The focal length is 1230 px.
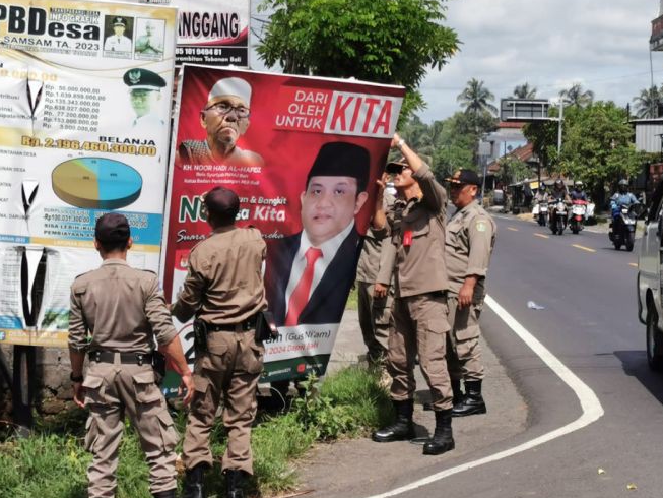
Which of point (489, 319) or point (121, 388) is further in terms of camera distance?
point (489, 319)

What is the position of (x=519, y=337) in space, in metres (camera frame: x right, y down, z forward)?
(2.11, 1.00, 13.92)

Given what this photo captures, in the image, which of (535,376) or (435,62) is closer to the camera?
(535,376)

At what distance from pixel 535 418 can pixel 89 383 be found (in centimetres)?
412

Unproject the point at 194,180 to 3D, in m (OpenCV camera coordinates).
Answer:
(-0.85, -0.42, 7.61)

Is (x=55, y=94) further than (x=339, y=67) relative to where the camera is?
No

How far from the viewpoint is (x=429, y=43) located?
2058cm

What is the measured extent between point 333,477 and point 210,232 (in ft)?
5.51

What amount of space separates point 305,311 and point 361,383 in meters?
1.18

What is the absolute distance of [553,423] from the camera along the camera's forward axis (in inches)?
345

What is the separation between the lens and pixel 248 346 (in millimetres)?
6635

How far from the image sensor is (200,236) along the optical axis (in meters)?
7.70

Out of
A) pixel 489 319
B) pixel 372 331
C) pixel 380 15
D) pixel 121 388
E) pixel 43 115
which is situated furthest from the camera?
pixel 380 15

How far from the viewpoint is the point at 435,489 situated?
268 inches

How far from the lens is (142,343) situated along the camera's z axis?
6073 mm

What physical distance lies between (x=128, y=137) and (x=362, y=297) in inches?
137

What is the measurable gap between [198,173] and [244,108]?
516 mm

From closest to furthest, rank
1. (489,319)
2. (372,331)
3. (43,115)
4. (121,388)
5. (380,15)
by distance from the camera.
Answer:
1. (121,388)
2. (43,115)
3. (372,331)
4. (489,319)
5. (380,15)

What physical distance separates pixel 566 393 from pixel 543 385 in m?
0.51

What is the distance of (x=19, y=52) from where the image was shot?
23.3 ft

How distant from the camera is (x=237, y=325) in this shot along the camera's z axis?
21.6 feet

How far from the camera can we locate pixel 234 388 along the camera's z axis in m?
6.66

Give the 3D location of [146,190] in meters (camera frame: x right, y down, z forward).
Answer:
(-1.11, -0.35, 7.35)
